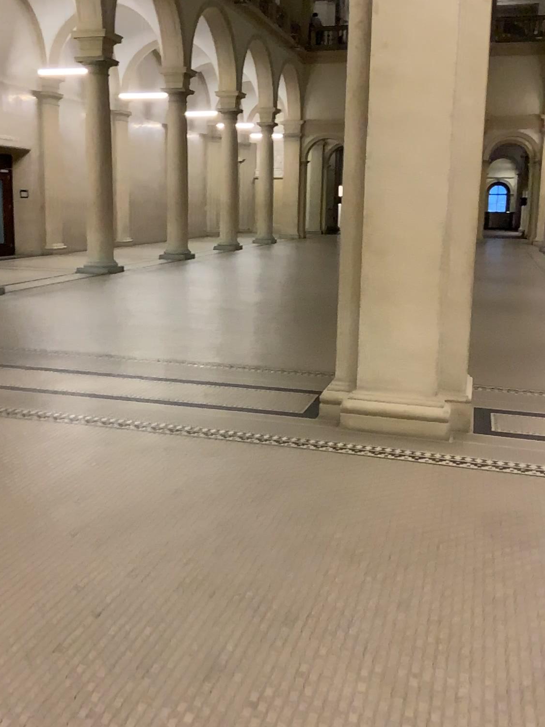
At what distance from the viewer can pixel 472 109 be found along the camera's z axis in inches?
195

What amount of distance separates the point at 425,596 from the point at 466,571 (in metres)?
0.31

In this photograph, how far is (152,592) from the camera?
3086mm

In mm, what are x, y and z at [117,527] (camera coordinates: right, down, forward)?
(-732, 768, 3659)

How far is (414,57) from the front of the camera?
4.79 meters

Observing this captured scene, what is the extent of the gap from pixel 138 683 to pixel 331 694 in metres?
0.61

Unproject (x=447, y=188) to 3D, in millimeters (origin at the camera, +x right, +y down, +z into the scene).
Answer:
(1127, -1121, 4954)

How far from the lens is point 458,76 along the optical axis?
15.8ft

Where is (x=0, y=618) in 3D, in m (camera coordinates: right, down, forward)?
(-1.00, 0.94, 2.87)

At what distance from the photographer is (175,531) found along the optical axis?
364 cm

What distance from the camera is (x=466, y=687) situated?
2580mm

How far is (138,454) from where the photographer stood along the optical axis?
470 cm

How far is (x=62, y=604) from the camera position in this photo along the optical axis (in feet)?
9.78

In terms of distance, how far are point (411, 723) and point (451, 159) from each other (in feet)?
11.6

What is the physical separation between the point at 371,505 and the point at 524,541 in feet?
2.45

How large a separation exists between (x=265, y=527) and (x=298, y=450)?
118cm

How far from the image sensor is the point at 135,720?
2.36m
